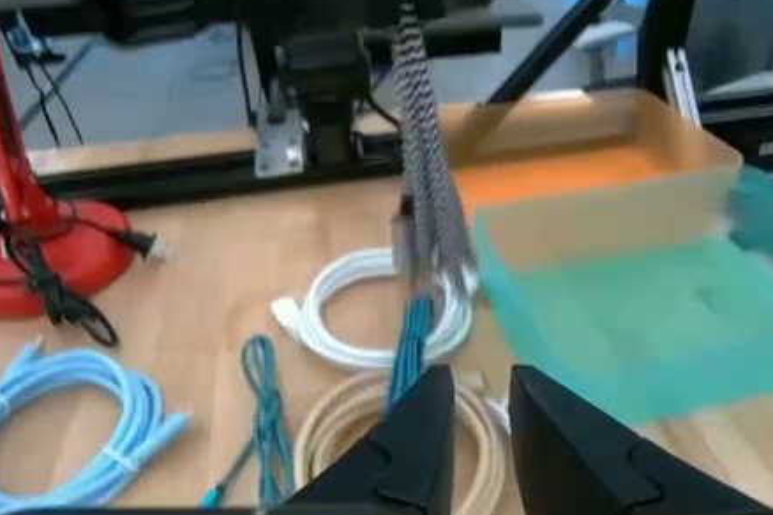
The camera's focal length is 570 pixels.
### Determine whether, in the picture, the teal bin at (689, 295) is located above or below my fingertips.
The teal bin at (689, 295) appears above the fingertips in the picture.

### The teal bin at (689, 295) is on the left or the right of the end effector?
right

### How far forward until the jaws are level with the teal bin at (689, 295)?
Estimated 33 centimetres.

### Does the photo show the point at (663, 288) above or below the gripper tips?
The point at (663, 288) appears above the gripper tips in the photo.

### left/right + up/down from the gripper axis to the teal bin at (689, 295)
You'd move 20 centimetres to the right and 11 centimetres down.

